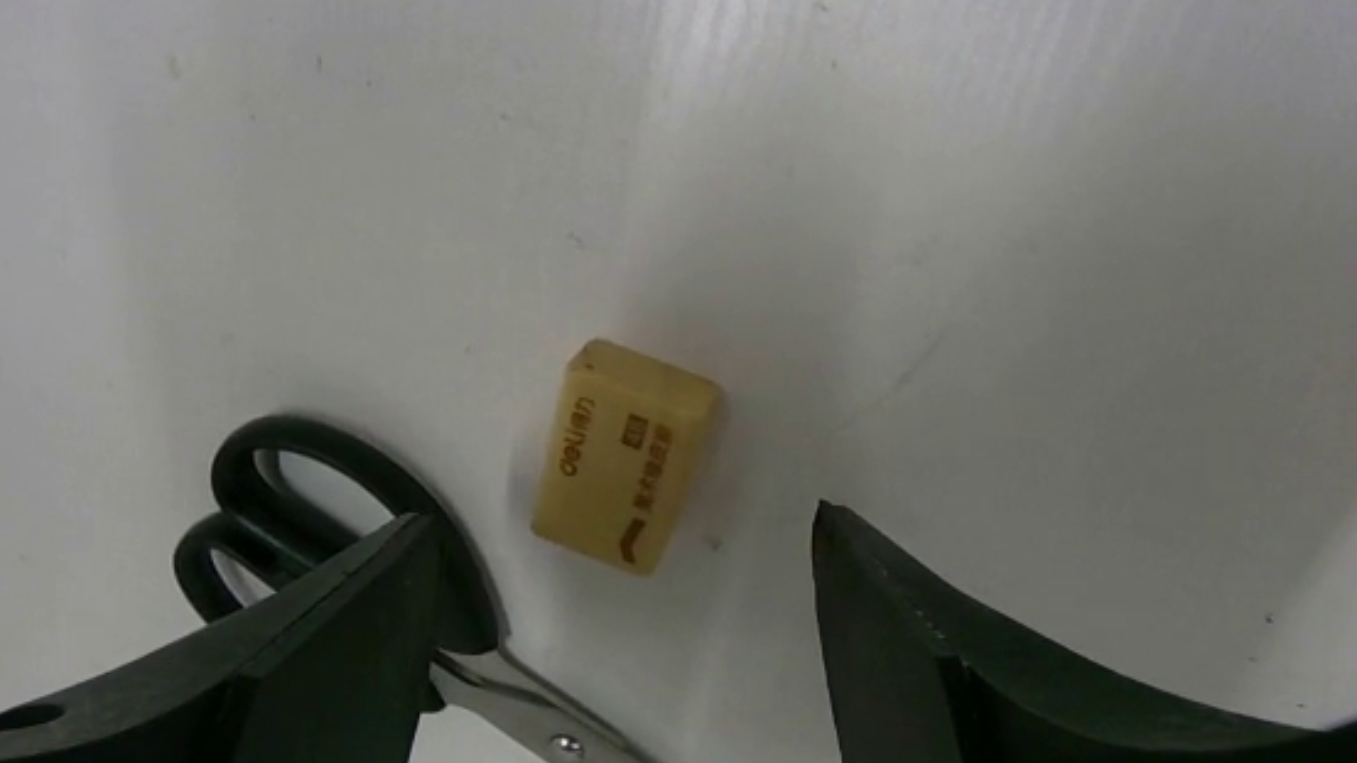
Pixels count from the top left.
Let me know whether the small tan eraser exceeds 4.6 cm in width. (yes/no) -> no
Guess the length of the small tan eraser. -> about 3.4 cm
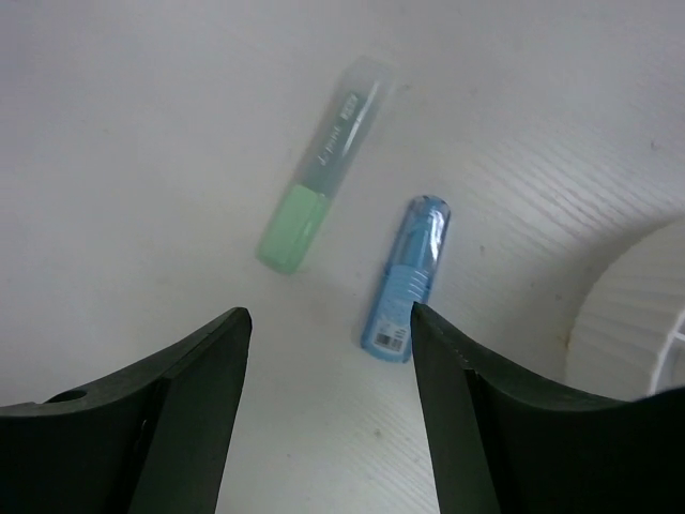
Let me know whether the green marker exceeds 1 cm in width. (yes/no) -> yes
Guess the length of the green marker. -> about 12.0 cm
